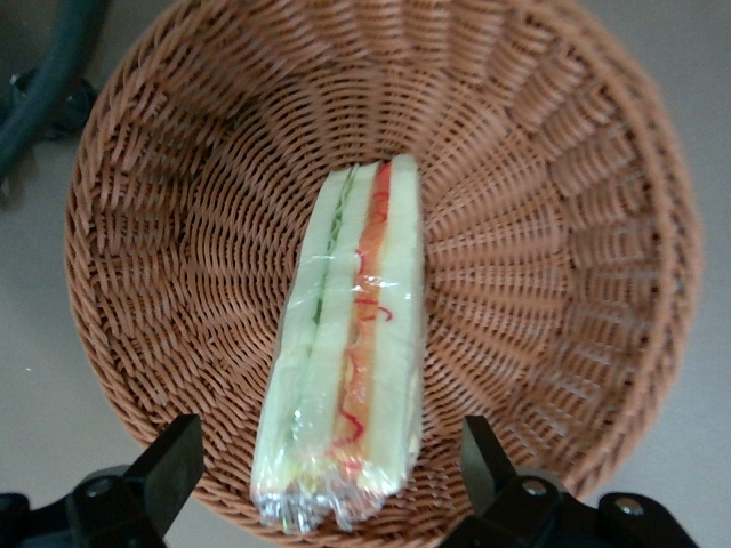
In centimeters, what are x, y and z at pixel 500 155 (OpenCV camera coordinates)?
(6.6, -6.2, 22.1)

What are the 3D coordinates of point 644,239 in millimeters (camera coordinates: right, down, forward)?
(116, -17, 185)

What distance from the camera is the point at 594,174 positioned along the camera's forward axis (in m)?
0.199

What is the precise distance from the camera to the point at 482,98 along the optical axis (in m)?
0.219

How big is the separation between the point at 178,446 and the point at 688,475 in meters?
0.275

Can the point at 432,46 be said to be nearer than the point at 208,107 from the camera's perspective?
Yes

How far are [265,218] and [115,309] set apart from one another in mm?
93

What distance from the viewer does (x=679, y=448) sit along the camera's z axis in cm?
25.0

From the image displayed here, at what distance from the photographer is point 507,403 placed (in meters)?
0.242

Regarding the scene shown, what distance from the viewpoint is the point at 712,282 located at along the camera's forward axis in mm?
232

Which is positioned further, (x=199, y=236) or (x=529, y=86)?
(x=199, y=236)

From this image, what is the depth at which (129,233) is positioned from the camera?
235mm

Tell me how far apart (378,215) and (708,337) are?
19.4 centimetres

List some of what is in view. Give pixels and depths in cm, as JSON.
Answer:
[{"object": "wrapped sandwich", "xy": [348, 354], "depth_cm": 15.4}]

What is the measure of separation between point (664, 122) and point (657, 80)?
0.218 feet

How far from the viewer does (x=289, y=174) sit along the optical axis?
240 millimetres

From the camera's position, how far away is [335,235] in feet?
0.624

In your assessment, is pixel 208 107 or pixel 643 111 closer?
pixel 643 111
